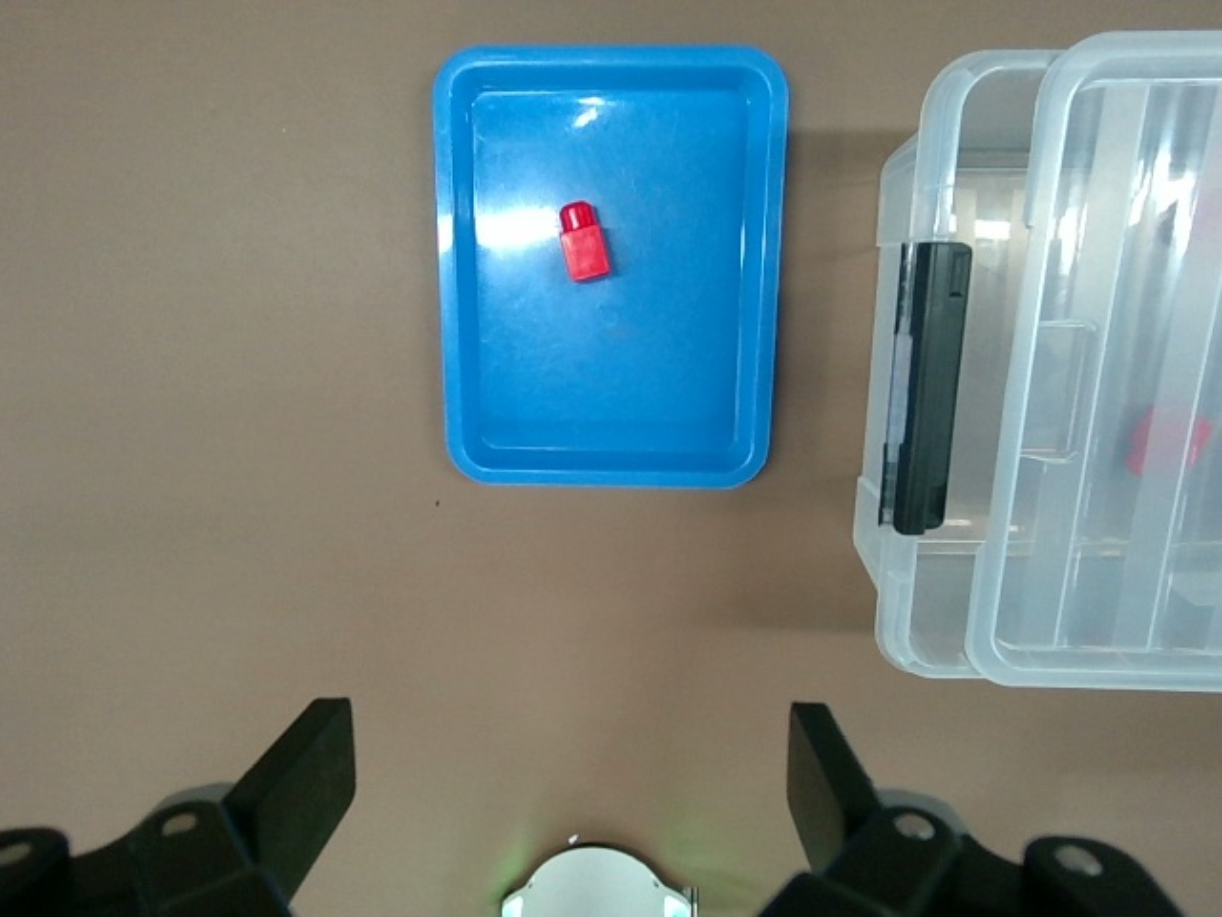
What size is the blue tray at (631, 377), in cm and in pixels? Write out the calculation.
True size ≈ 32.8 cm
Opposite edges: (611, 48), (611, 484)
Size in the image = 484 − 48 = 436 px
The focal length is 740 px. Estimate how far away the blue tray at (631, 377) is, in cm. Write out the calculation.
Distance = focal length × true size / size in the image = 740 × 32.8 / 436 = 55.7 cm
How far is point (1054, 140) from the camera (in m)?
0.387
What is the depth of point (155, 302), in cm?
61.3
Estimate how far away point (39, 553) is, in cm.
67.0
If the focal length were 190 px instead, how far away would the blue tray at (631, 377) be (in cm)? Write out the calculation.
Distance = focal length × true size / size in the image = 190 × 32.8 / 436 = 14.3 cm
